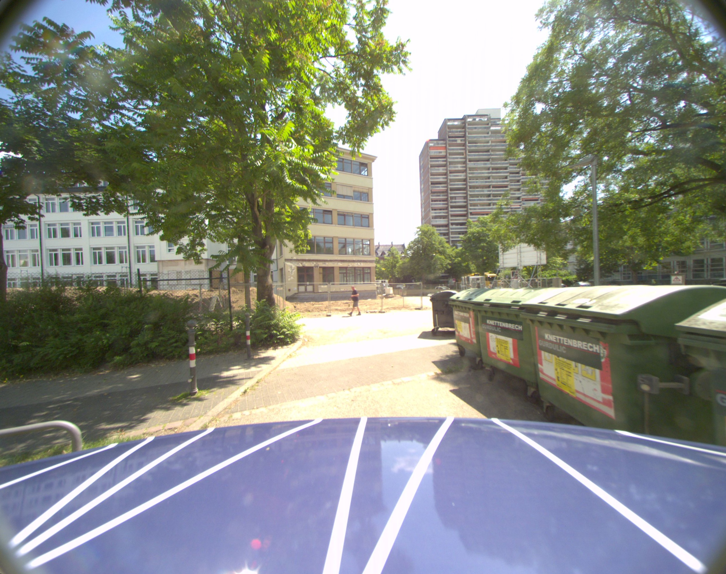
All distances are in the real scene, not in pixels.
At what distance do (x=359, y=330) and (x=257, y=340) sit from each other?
4.63 m

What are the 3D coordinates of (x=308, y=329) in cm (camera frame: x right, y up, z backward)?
(-240, -171, -1095)

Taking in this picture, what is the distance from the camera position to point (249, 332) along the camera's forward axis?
685cm

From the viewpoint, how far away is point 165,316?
5.94m

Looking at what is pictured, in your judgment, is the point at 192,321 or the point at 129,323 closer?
the point at 129,323

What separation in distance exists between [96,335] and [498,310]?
25.7ft

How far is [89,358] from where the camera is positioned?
503cm

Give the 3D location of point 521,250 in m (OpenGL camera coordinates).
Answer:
(16.91, 4.21, -27.45)

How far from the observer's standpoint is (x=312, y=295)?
112 ft

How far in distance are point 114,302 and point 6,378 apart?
6.50 feet

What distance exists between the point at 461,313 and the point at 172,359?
20.6ft

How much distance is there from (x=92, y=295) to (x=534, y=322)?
9.01 m

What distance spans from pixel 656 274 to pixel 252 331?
5756cm

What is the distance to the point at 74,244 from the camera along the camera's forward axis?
38.5 metres

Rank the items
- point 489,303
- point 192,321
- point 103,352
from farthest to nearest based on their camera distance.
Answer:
point 192,321, point 103,352, point 489,303

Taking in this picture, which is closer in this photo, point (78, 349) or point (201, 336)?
point (78, 349)

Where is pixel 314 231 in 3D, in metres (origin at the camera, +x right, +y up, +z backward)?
(-6.77, 7.75, -34.19)

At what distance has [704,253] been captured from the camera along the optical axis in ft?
113

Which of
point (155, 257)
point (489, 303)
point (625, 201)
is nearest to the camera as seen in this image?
point (489, 303)

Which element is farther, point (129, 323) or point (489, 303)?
point (129, 323)

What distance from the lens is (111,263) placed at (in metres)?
38.6

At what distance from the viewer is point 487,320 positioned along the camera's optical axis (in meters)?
3.68

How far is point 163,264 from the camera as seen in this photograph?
3495cm
